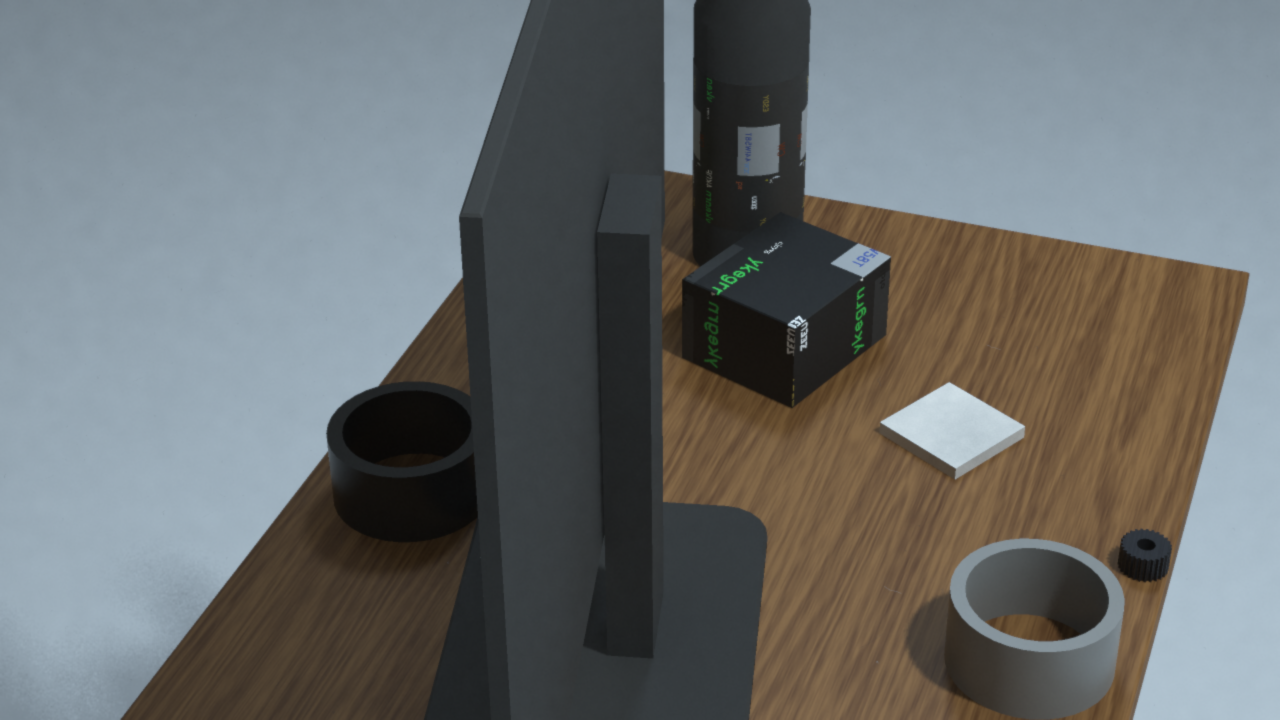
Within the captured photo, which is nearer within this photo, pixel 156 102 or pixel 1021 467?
pixel 1021 467

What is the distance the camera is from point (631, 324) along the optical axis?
1135mm

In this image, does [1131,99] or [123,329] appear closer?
[123,329]

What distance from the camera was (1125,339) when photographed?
1520 millimetres

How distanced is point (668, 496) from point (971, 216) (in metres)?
2.026

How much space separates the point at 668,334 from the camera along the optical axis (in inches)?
60.24

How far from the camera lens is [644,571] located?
4.017ft

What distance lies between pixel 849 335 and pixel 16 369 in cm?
183.5

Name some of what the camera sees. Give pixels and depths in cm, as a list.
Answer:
- gear [1144,555]: 131.6 cm

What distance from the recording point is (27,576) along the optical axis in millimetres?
2711

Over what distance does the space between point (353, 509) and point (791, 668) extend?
0.278 metres

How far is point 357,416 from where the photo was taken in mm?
1389

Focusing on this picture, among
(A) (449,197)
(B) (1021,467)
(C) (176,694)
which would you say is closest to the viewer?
(C) (176,694)

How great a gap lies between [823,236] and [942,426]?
0.524 feet

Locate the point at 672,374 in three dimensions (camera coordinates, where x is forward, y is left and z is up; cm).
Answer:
(149.3, -2.1, -0.9)

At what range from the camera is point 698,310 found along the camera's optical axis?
1.475 metres

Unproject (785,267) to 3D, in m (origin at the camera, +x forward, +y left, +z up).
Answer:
(1.480, -0.093, 0.059)

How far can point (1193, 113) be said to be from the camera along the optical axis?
11.755ft
